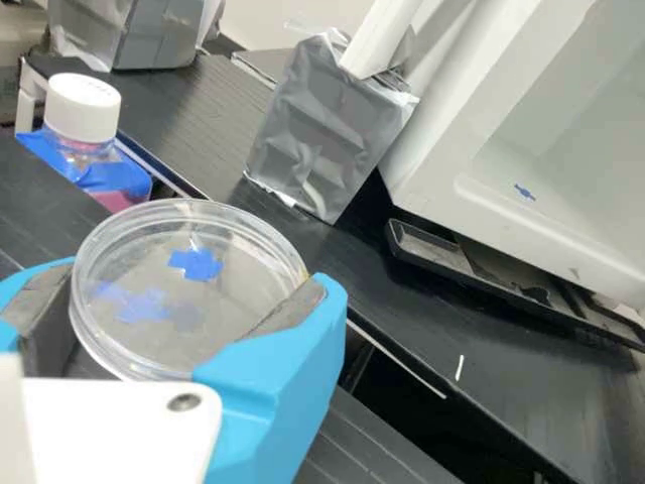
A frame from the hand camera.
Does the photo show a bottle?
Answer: Yes.
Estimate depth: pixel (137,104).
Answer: About 370 mm.
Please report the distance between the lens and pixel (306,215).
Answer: About 359 mm.
